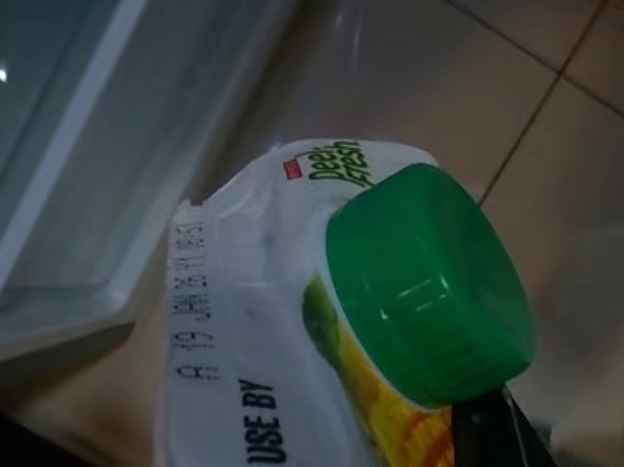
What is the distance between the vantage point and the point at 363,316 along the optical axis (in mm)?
72

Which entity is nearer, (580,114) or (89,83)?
(89,83)

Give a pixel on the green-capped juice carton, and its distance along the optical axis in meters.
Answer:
[364, 374], 0.072 meters

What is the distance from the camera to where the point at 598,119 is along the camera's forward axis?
2.239ft

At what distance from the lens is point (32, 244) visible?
1.324 feet

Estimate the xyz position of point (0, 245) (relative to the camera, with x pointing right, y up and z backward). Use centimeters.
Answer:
(-16.9, -0.8, -38.2)

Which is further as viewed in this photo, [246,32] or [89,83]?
[246,32]

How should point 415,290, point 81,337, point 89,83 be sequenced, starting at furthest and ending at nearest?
point 81,337 > point 89,83 > point 415,290

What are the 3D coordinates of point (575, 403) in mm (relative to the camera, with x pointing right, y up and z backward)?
(274, -176, -666)

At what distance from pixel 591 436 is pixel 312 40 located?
499 mm

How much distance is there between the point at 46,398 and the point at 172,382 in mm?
682

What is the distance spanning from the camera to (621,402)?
0.66 meters

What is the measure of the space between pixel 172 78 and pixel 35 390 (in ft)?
1.17

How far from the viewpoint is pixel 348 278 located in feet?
0.24

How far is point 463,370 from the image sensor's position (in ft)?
0.23

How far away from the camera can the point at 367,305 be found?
2.81 inches

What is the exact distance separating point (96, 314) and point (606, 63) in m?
0.55

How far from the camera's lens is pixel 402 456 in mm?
69
